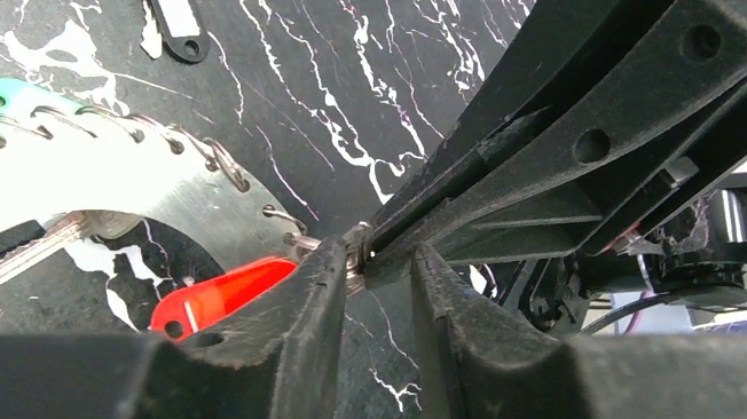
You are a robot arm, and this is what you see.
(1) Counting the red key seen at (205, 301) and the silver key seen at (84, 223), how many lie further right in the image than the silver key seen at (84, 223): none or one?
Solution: one
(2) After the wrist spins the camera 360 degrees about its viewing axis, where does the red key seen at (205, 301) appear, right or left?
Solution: left
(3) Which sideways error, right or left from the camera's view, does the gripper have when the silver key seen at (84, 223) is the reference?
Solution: right
